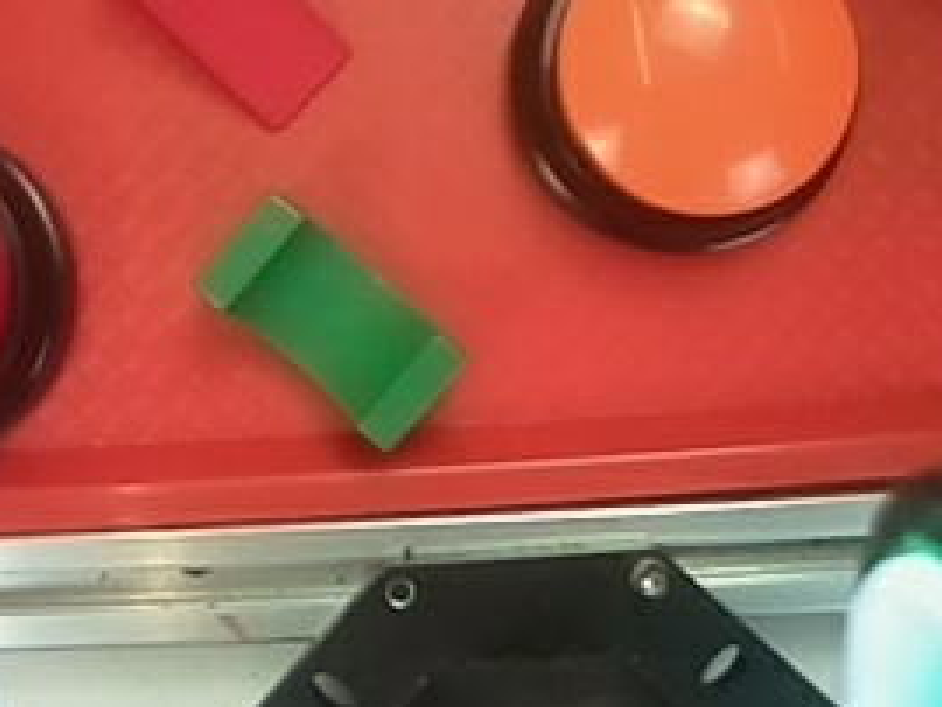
### If a line-scan sensor read this frame column by column starting from the left edge, which would it capture first, the orange button at pixel <702, 68> or the red wedge block at pixel <222, 5>?
the red wedge block

### If the image is given a quarter turn counterclockwise, would the orange button at pixel <702, 68> end up above or below the green arched block at pixel <327, 316>?
above

### In a coordinate system for this image where y increases upward, would the green arched block at pixel <327, 316> get a lower y value than the orange button at pixel <702, 68>?
yes

